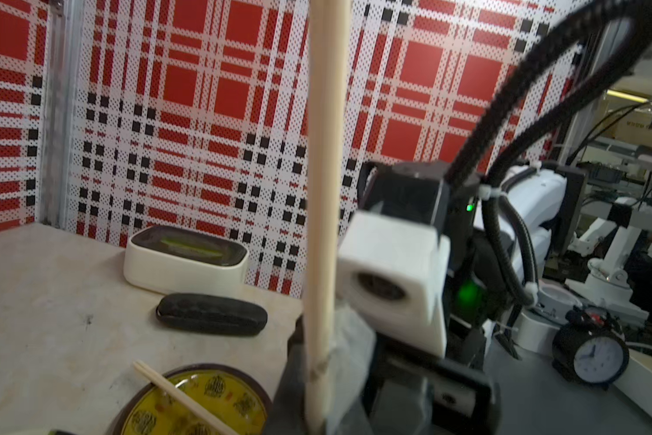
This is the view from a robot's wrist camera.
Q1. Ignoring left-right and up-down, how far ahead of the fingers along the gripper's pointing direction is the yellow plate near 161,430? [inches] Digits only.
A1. 4

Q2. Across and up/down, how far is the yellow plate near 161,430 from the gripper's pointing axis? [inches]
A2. left by 6 and down by 9

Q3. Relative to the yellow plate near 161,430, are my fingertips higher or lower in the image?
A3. higher

